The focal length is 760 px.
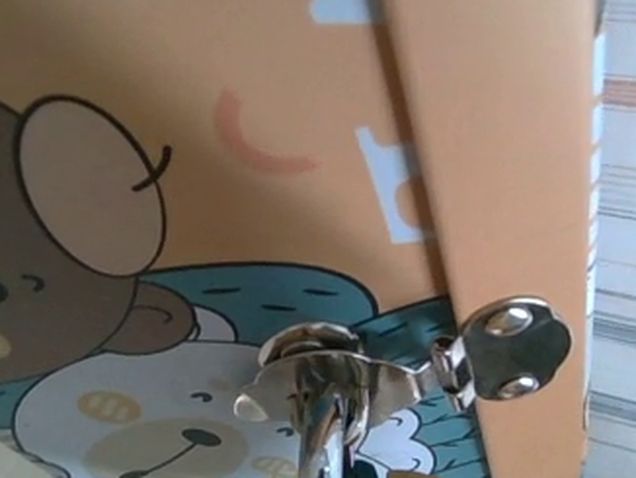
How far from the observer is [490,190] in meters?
0.065

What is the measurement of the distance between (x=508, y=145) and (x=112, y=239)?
3.6 centimetres

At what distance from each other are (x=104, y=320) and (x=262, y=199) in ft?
0.087

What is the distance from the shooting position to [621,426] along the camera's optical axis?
701 millimetres

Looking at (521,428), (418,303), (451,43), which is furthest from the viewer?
(521,428)

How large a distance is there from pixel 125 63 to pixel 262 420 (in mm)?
57

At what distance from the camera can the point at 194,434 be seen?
103 mm

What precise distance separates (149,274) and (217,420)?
32mm

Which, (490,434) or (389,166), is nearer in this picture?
(389,166)

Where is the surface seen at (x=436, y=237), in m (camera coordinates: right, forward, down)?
(0.011, 0.070, 0.000)

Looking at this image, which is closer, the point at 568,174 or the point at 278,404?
the point at 568,174

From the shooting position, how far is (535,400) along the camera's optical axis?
9.5 centimetres

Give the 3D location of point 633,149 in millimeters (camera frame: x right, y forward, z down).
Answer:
(303, 728, -86)

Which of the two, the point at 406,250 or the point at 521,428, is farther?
the point at 521,428

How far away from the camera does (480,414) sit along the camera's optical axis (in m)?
0.099

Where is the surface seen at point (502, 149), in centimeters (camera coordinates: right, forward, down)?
(1.5, 6.1, -0.7)

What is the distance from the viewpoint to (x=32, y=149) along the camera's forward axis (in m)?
0.061

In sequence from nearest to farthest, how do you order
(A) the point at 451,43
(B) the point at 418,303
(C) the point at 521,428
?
(A) the point at 451,43 → (B) the point at 418,303 → (C) the point at 521,428

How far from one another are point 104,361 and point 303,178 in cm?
3.9

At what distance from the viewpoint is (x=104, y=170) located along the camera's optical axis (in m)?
0.063

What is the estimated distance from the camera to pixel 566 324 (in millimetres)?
80

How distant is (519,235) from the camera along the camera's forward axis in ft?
0.229
